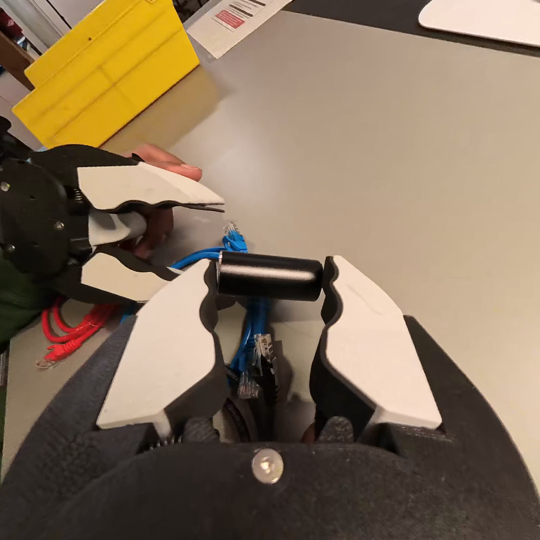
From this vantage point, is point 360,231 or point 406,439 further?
point 360,231

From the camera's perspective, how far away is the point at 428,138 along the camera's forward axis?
21.9 cm

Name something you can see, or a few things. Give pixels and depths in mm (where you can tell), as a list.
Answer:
- yellow bin (108, 61): 409 mm
- grey table (405, 183): 209 mm
- red cord (90, 324)
- small black switch (265, 279): 130 mm

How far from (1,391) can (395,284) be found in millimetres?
475

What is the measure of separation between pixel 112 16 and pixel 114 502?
747 millimetres

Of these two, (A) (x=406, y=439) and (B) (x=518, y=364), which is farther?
(B) (x=518, y=364)

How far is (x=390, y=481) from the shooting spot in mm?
46

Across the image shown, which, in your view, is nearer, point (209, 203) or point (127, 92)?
point (209, 203)

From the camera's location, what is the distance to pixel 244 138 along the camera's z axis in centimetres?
32.1

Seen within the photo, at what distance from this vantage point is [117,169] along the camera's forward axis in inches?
6.72

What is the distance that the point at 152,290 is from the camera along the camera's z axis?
184mm

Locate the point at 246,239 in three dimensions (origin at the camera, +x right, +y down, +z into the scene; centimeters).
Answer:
(-2.2, -2.8, 24.9)

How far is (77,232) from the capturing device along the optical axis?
0.617 feet

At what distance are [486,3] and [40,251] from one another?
430 mm

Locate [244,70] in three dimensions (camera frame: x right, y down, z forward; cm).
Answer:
(-3.7, -28.5, 39.8)

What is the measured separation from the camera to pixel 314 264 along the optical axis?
0.14m

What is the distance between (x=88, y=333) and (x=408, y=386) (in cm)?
29.0

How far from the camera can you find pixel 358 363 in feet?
0.24
